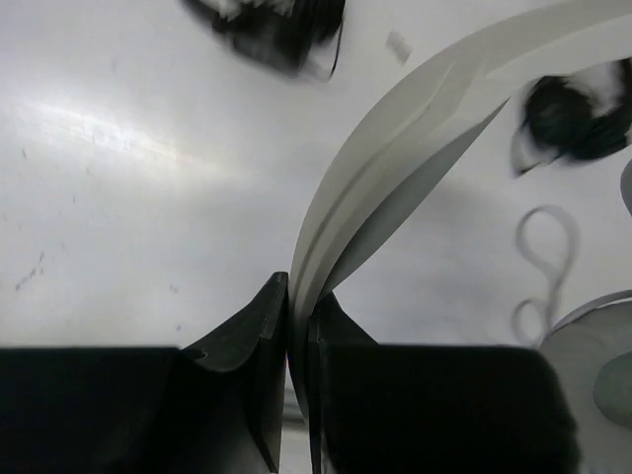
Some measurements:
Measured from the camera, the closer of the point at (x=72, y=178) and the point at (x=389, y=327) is the point at (x=72, y=178).
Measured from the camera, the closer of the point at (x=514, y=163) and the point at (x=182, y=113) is the point at (x=182, y=113).
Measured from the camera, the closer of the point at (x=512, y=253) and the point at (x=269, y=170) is the point at (x=269, y=170).
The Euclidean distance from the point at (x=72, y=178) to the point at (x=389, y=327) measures 36.1 centimeters.
